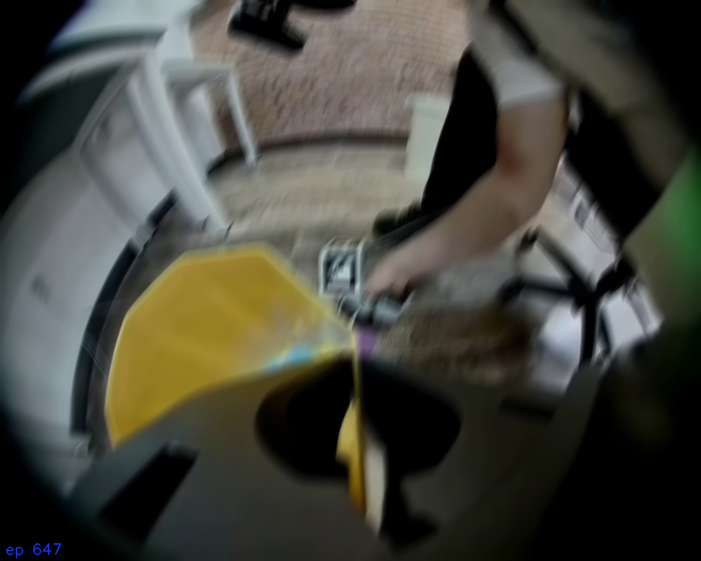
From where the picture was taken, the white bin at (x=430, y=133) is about 60.9 cm away.
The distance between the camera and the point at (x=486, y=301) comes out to 38.7 cm.
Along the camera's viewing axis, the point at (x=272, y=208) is 63.8 cm out.
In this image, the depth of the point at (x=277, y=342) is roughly 21.0 cm.
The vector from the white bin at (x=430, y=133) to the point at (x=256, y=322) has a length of 100.6 cm.
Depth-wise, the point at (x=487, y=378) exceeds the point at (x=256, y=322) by 9.6 cm.
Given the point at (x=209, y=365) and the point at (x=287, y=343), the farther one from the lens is the point at (x=287, y=343).
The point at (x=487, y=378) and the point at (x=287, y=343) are 43.5 cm apart.
